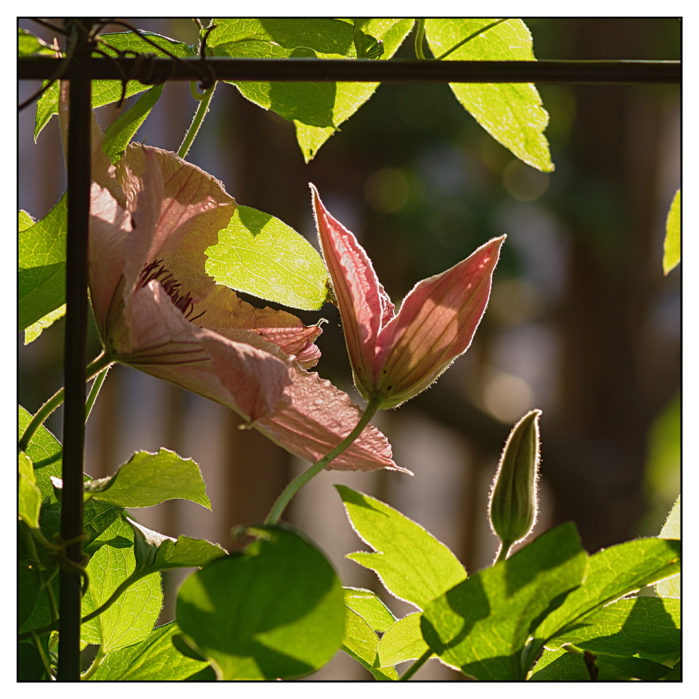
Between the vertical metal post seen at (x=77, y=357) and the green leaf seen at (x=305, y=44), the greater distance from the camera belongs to the green leaf.
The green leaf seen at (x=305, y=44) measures 59 mm across.
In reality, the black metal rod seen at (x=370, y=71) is 6 mm wide.
